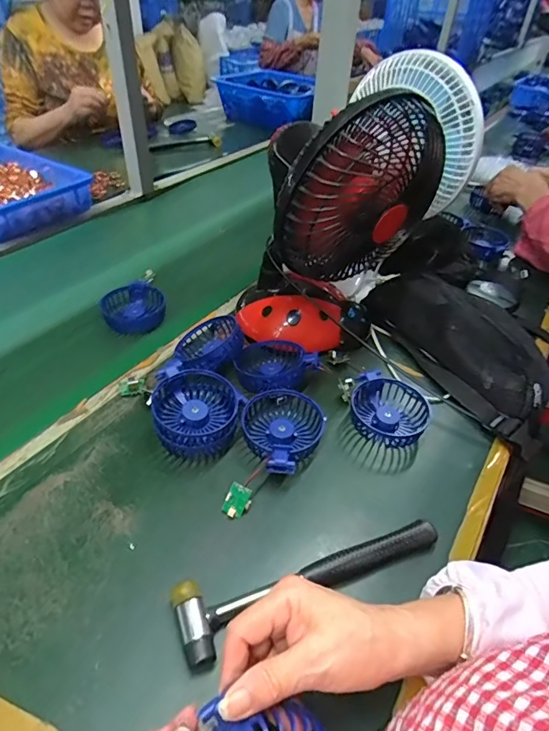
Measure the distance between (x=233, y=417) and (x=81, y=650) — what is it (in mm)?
238

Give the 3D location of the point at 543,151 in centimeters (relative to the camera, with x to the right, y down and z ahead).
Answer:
(63.8, -50.9, 107.1)

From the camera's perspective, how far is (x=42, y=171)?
0.929 meters

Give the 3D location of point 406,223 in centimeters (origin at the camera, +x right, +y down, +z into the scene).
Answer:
(21.6, -23.2, 73.5)

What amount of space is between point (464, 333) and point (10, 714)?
56.9cm

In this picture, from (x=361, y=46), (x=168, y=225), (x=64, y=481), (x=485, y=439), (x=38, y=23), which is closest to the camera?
(x=64, y=481)

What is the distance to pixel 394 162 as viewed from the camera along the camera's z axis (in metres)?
0.530

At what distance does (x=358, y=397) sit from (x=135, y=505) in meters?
0.275

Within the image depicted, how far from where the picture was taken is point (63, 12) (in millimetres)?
1063

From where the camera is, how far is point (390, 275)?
0.715m

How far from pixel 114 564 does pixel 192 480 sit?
10.6 centimetres

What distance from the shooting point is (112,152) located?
1233 millimetres

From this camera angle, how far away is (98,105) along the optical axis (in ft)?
3.538

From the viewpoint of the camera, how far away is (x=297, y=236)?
468mm

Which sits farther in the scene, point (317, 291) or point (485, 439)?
point (317, 291)

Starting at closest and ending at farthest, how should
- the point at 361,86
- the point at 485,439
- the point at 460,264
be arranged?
the point at 485,439, the point at 361,86, the point at 460,264

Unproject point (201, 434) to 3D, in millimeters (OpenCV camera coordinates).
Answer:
(-76, 73, 473)

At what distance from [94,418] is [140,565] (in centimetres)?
18.3

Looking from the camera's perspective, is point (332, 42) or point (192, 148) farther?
point (192, 148)

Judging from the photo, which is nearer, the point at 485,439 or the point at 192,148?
the point at 485,439

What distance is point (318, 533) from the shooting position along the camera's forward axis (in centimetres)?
43.1

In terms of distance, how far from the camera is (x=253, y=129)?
1.303 meters

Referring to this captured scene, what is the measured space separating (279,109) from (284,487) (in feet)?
3.636
